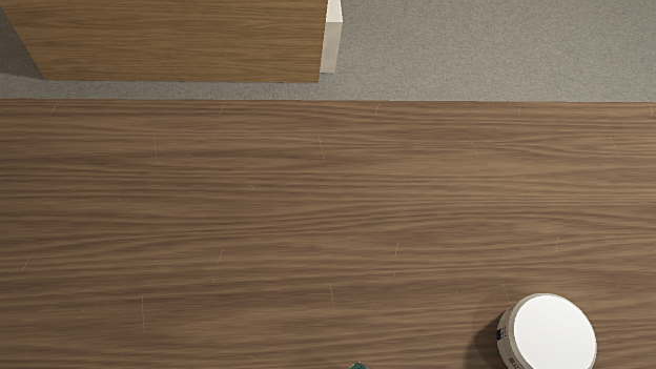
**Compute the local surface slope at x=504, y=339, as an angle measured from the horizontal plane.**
89°

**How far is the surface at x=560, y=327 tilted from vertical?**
90°

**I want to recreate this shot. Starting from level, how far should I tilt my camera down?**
60°

